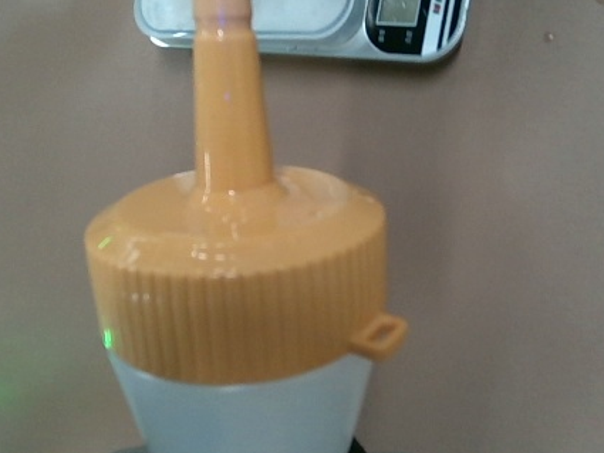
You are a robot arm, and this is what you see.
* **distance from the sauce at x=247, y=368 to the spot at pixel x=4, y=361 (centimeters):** 44.6
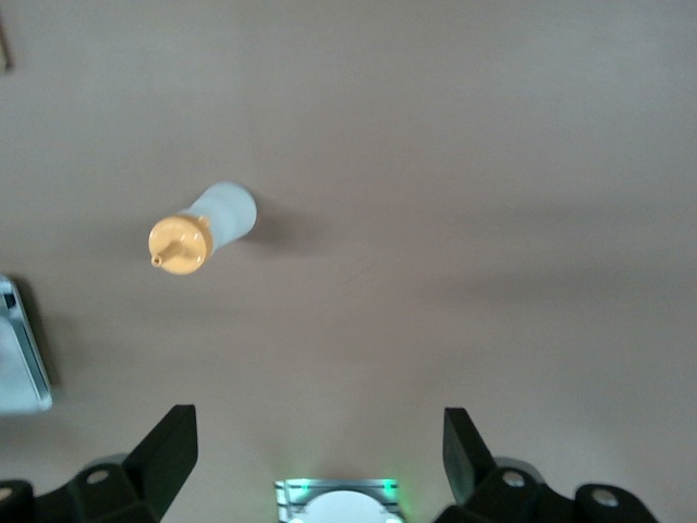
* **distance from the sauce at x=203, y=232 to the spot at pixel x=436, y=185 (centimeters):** 27.9
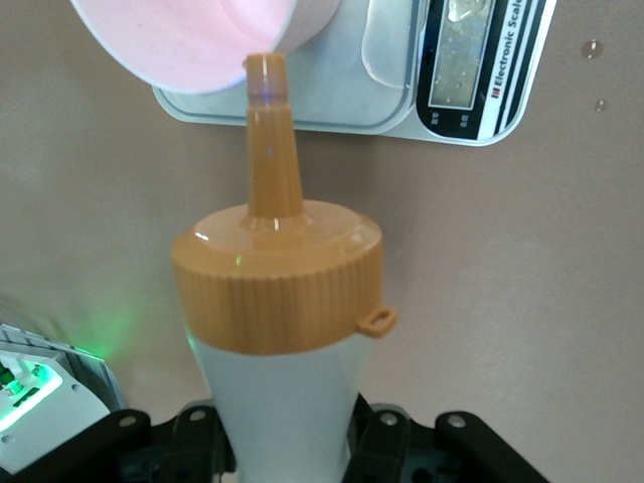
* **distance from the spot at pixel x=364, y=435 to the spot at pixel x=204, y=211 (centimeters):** 23.3
